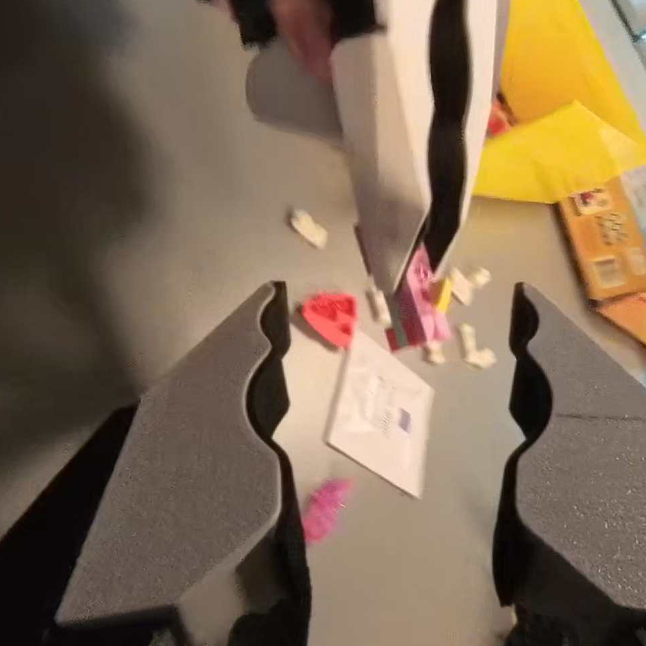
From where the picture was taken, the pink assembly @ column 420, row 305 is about 15 centimeters away.
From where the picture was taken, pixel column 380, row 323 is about 25 centimeters away.
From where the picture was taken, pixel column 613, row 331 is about 50 centimeters away.
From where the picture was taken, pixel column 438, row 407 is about 25 centimeters away.
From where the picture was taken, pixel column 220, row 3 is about 19 centimeters away.
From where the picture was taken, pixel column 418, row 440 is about 23 centimeters away.
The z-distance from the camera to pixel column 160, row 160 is 20 centimeters.
